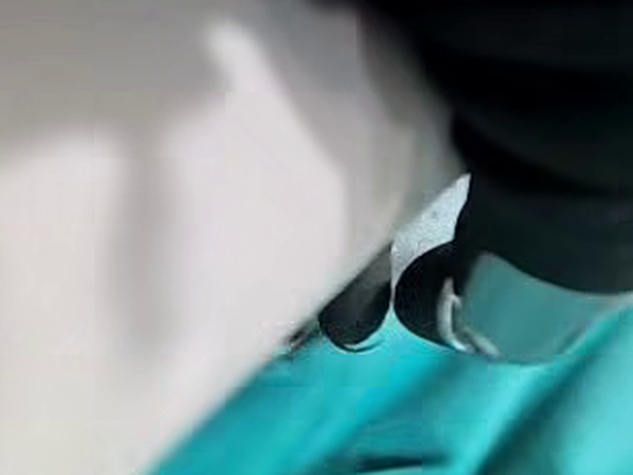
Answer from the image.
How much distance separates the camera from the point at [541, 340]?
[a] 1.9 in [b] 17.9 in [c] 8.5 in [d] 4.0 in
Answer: d
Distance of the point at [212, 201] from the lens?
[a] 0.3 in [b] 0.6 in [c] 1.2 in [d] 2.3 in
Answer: d
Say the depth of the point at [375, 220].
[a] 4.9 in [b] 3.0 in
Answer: b
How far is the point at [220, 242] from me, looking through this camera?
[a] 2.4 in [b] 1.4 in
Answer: a
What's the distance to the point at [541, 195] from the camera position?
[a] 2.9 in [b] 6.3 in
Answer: a
